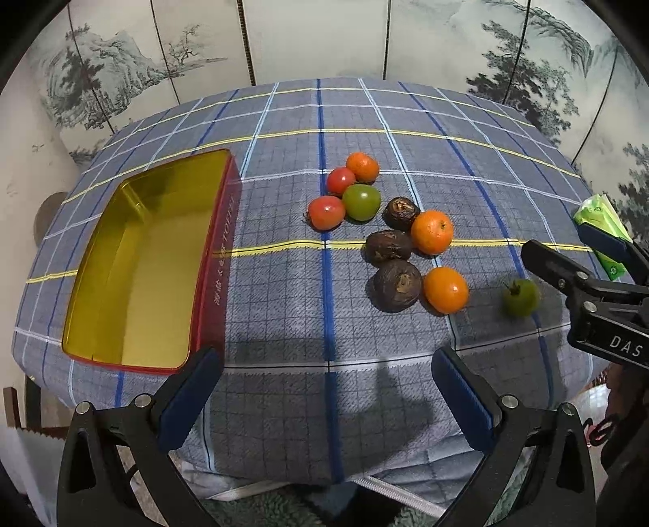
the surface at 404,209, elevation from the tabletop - 20 mm.
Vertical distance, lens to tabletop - 187 mm.
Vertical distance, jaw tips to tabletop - 56 mm.
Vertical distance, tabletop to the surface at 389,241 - 27 mm.
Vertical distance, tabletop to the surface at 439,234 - 28 mm.
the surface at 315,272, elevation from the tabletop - 0 mm.
